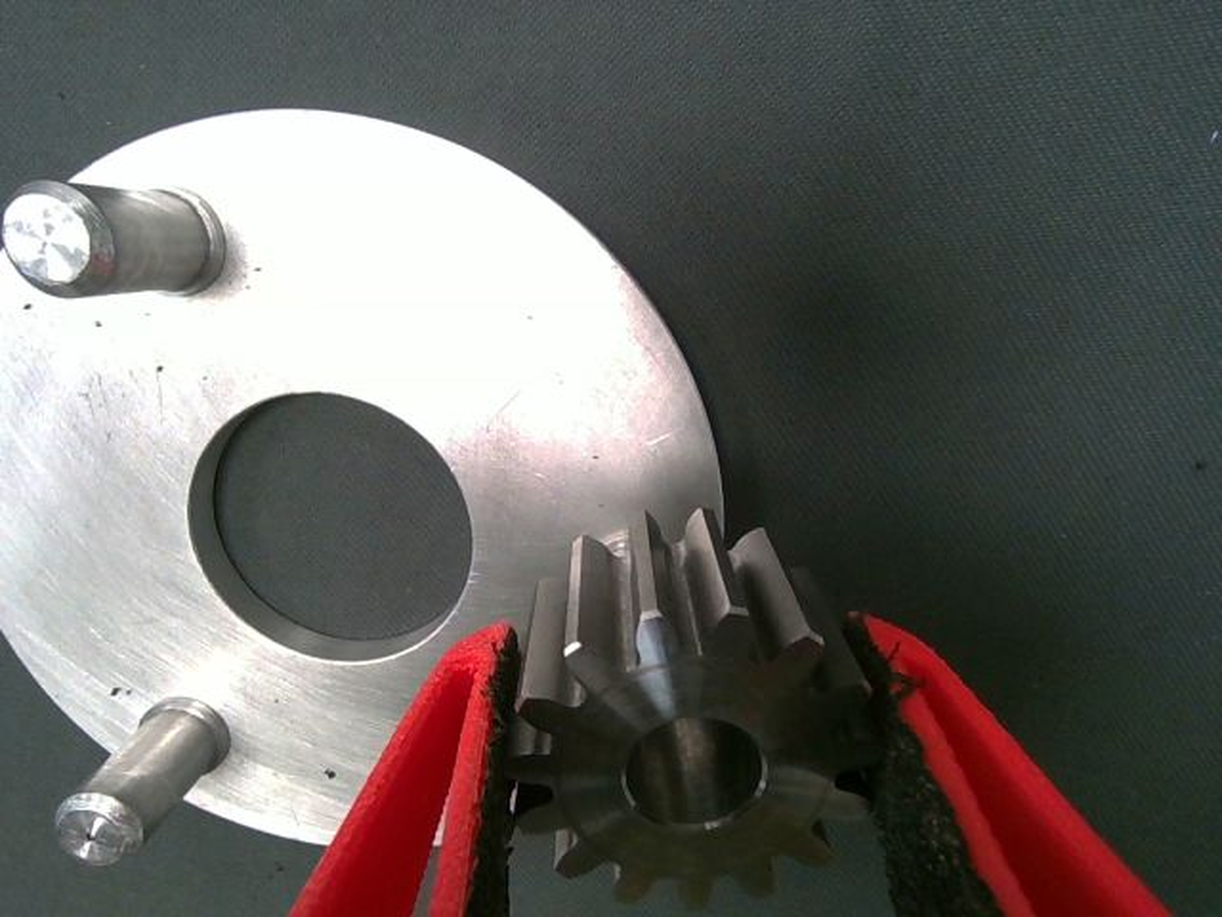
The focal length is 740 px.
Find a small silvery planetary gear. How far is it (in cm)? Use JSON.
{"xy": [694, 696], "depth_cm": 7.7}
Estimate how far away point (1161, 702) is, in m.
0.142
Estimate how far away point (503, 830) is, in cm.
7.4
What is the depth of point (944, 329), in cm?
12.1
